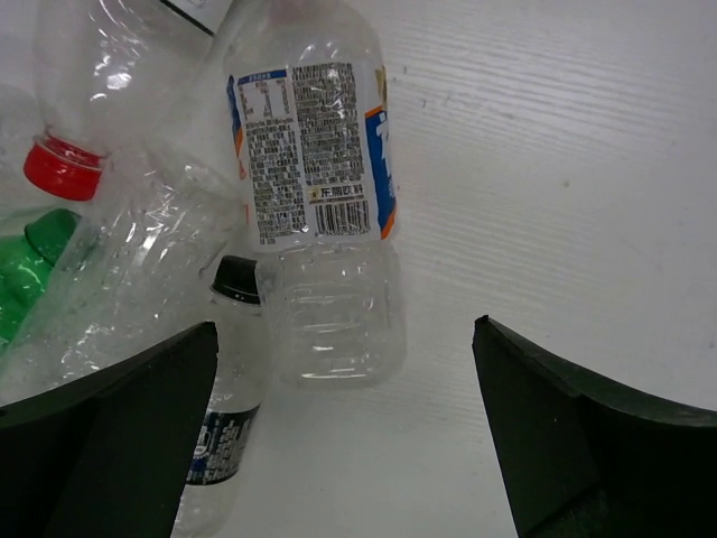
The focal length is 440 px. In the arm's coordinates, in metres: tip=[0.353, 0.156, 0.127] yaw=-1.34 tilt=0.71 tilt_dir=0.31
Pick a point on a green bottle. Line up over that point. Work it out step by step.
Green bottle: pixel (30, 254)
Going straight down, the gripper lands at: (363, 276)
Error right in the image: about -0.173 m
Error up in the image: about 0.016 m
Image right, in the arm's axes = (cos(yaw), sin(yaw)) = (cos(-1.34), sin(-1.34)) = (0.229, -0.973)
Image up, in the arm's axes = (-sin(yaw), cos(yaw)) = (0.973, 0.229)
Move = error right * image right + error up * image up = -0.173 * (0.229, -0.973) + 0.016 * (0.973, 0.229) = (-0.024, 0.172) m
Target = tip + move = (0.353, 0.156) + (-0.024, 0.172) = (0.329, 0.328) m
Length of the move = sqrt((-0.024)^2 + 0.172^2) = 0.174 m
Lined up to begin with (within 0.02 m)? 0.174 >= 0.02, so no
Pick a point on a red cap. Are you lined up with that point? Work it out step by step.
Red cap: pixel (65, 170)
Going straight down, the gripper lands at: (363, 276)
Error right in the image: about -0.137 m
Error up in the image: about 0.058 m
Image right, in the arm's axes = (cos(yaw), sin(yaw)) = (cos(-1.34), sin(-1.34)) = (0.229, -0.973)
Image up, in the arm's axes = (-sin(yaw), cos(yaw)) = (0.973, 0.229)
Move = error right * image right + error up * image up = -0.137 * (0.229, -0.973) + 0.058 * (0.973, 0.229) = (0.025, 0.147) m
Target = tip + move = (0.353, 0.156) + (0.025, 0.147) = (0.378, 0.303) m
Length of the move = sqrt(0.025^2 + 0.147^2) = 0.149 m
Lined up (within 0.02 m)? 0.149 >= 0.02, so no
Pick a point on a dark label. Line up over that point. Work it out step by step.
Dark label: pixel (225, 430)
Going straight down, the gripper lands at: (363, 276)
Error right in the image: about -0.065 m
Error up in the image: about -0.069 m
Image right, in the arm's axes = (cos(yaw), sin(yaw)) = (cos(-1.34), sin(-1.34)) = (0.229, -0.973)
Image up, in the arm's axes = (-sin(yaw), cos(yaw)) = (0.973, 0.229)
Move = error right * image right + error up * image up = -0.065 * (0.229, -0.973) + (-0.069) * (0.973, 0.229) = (-0.082, 0.047) m
Target = tip + move = (0.353, 0.156) + (-0.082, 0.047) = (0.271, 0.203) m
Length of the move = sqrt((-0.082)^2 + 0.047^2) = 0.095 m
Lined up to begin with (within 0.02 m)? 0.095 >= 0.02, so no
